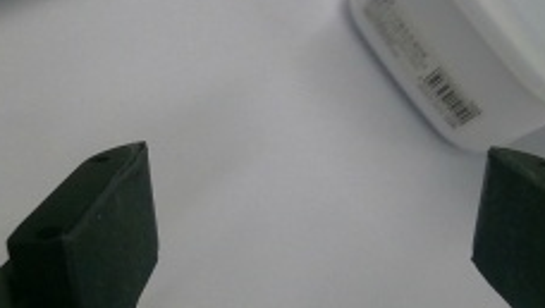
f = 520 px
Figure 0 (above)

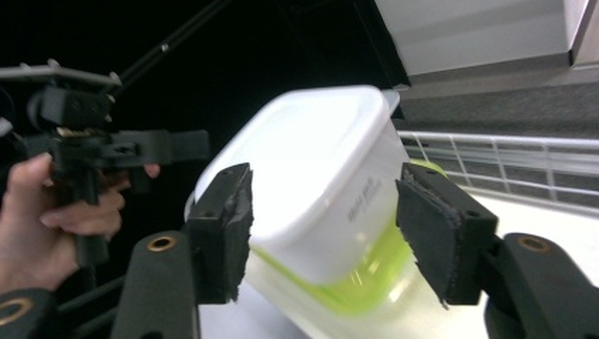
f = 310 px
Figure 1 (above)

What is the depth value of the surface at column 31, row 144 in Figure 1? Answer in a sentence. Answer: I'd say 23.6cm.
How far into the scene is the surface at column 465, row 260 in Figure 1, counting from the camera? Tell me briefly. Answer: About 6.7cm.
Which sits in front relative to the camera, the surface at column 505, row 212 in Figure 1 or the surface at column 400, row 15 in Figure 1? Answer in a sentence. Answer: The surface at column 505, row 212 in Figure 1 is nearer.
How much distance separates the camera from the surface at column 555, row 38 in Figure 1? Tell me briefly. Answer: Maybe 134.1cm.
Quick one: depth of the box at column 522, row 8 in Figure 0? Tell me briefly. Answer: 18.8cm.
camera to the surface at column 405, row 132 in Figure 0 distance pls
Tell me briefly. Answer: Looks like 23.1cm.
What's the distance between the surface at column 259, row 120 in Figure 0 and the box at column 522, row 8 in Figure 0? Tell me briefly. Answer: Estimated: 10.4cm.
